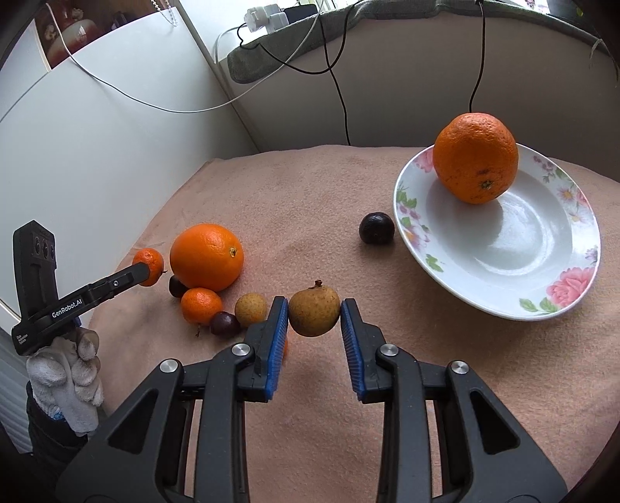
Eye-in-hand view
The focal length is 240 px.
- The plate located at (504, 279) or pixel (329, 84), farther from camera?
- Pixel (329, 84)
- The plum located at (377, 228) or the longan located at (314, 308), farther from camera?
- The plum
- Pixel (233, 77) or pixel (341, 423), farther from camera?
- Pixel (233, 77)
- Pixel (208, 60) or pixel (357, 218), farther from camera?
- Pixel (208, 60)
